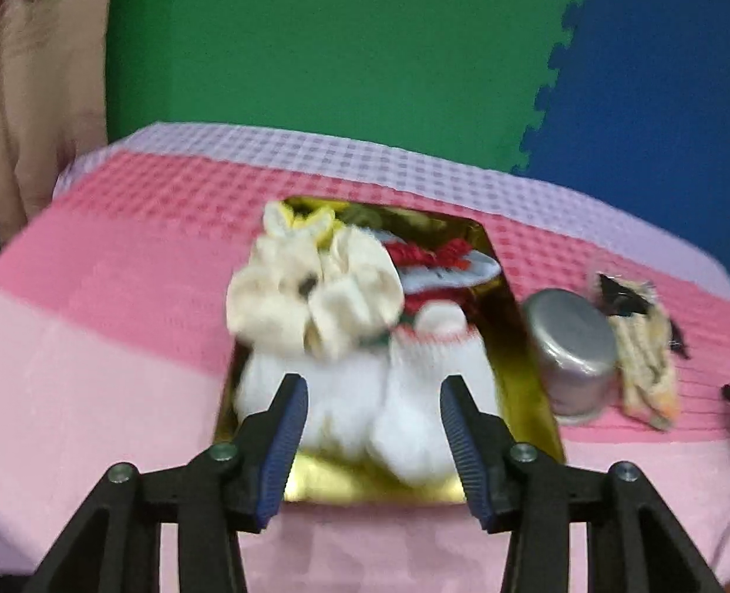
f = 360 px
**I need the actual distance from the folded towel near (646, 369) to the metal pot near (576, 350), not the on-screen one.**
9.0 centimetres

**Is the metal pot near (576, 350) nearer to the camera than the tray near (530, 409), or the other way round?**
the tray

**how far apart the table near (86, 293) and the tray near (530, 409)**
34.7 centimetres

**Which has the larger depth value, the table near (86, 293) or point (263, 38)?**
point (263, 38)

**What distance separates the folded towel near (646, 369) from the camera?**
23.0 centimetres

**Is point (488, 153) nearer to the point the photo was taken from than point (530, 267)? Yes or no?**
no

**Check whether the distance from the camera to point (632, 434) is below 9.4 centimetres. Yes or no?**
no

